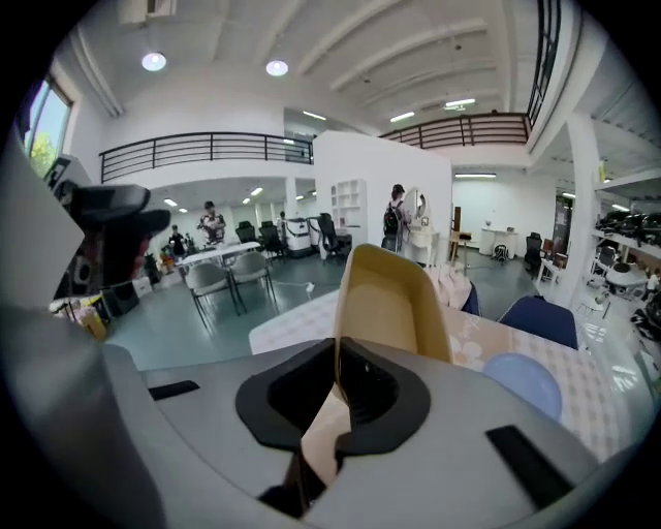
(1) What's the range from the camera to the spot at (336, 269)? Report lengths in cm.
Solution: Roughly 314.5 centimetres from the viewpoint.
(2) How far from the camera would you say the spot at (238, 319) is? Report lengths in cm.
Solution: Estimated at 165.6 centimetres.
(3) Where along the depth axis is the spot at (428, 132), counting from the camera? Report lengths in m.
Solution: Depth: 3.111 metres.
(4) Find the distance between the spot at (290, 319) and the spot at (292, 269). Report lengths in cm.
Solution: It comes to 287.4 centimetres.
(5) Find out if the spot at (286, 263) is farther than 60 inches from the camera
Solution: yes
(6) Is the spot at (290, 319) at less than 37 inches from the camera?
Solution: yes
